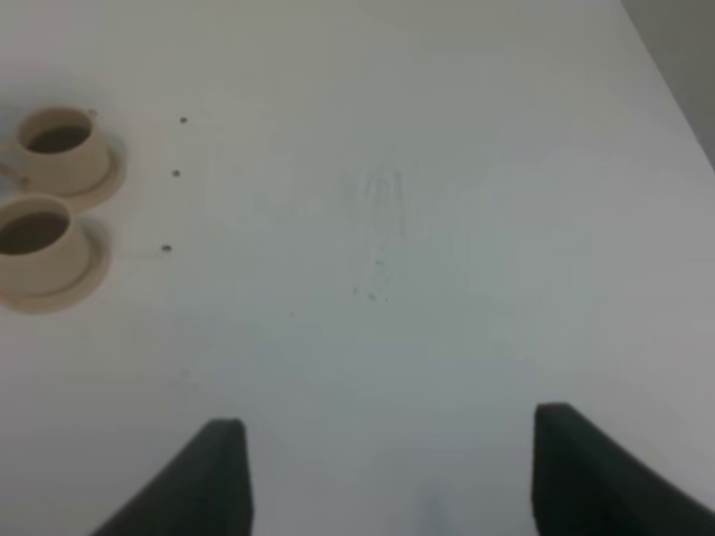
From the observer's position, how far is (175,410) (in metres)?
0.346

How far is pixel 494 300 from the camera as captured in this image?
1.278 ft

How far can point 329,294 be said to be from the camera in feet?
1.287

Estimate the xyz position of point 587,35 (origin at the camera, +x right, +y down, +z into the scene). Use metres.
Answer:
(0.191, -0.195, 0.559)

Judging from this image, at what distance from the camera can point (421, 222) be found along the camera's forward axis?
428mm

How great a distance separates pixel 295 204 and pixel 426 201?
3.36 inches

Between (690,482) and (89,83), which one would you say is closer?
(690,482)

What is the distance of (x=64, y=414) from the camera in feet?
1.131

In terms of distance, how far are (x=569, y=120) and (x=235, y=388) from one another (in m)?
0.309

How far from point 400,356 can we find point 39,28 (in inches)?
16.73

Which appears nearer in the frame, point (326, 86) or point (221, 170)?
point (221, 170)

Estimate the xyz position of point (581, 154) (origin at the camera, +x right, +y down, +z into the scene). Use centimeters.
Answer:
(15.6, -8.1, 46.7)

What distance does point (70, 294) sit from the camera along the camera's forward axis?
384mm

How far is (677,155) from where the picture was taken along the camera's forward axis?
46.8cm

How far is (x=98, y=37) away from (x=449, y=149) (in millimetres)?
306

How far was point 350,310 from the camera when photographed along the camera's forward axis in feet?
1.263

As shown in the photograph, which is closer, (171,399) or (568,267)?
(171,399)
